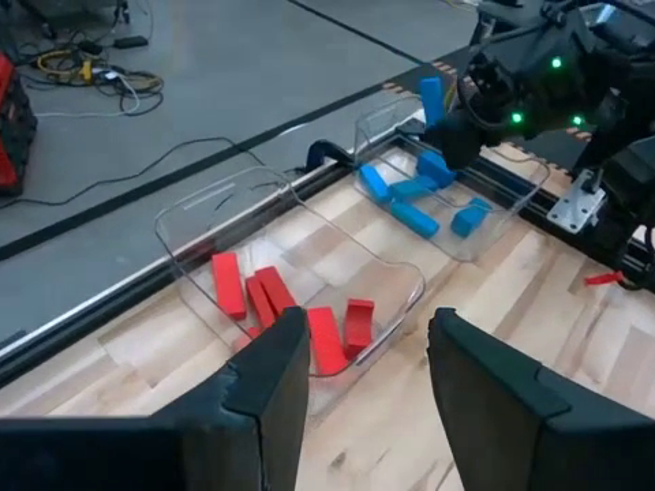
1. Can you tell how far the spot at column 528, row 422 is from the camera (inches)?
Estimated at 2.4 inches.
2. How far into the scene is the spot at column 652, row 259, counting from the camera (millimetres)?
Around 615 millimetres.
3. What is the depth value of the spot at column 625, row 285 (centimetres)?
It's 61.6 centimetres away.
